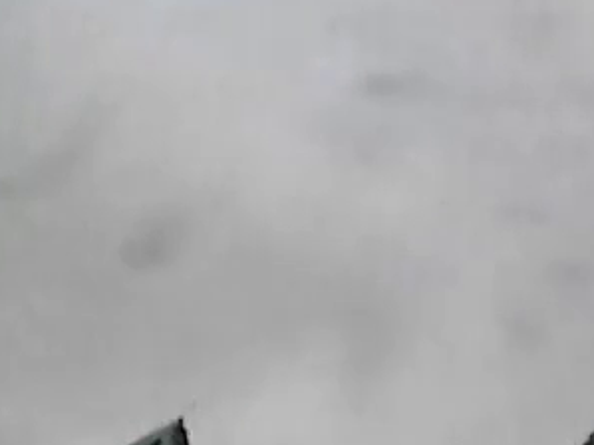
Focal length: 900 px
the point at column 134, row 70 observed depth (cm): 14.8
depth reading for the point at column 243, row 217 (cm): 14.7
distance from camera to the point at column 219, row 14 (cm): 15.0
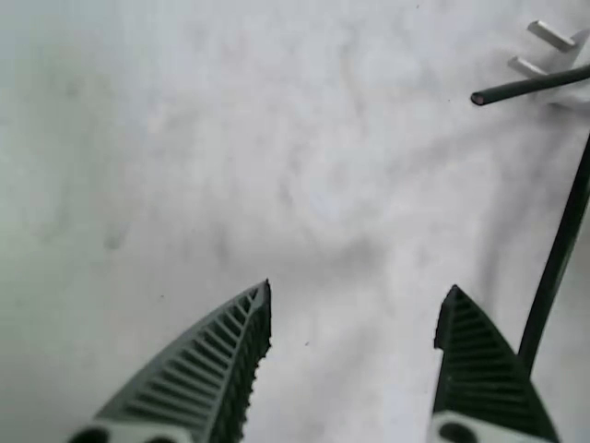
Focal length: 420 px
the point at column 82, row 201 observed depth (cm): 14.7
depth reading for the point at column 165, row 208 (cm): 14.4
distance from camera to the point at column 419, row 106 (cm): 13.2
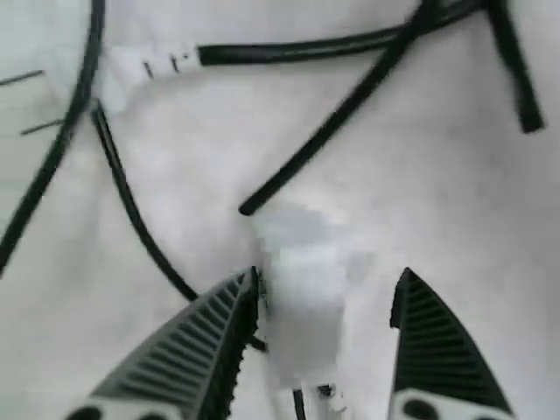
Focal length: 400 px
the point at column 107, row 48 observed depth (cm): 10.1
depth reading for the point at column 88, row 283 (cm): 13.0
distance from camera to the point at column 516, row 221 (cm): 12.1
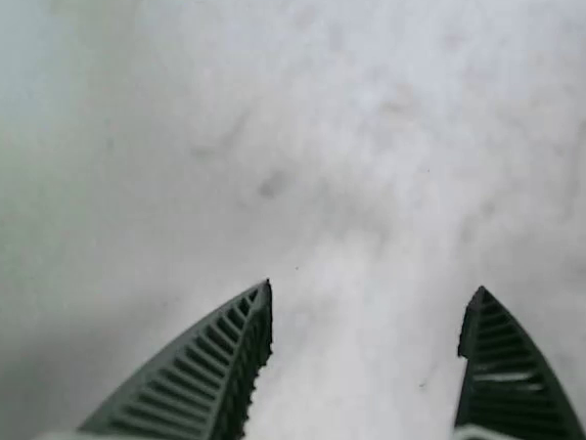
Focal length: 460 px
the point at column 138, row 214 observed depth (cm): 14.8
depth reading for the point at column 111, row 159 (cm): 14.8
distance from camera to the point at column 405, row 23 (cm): 14.7
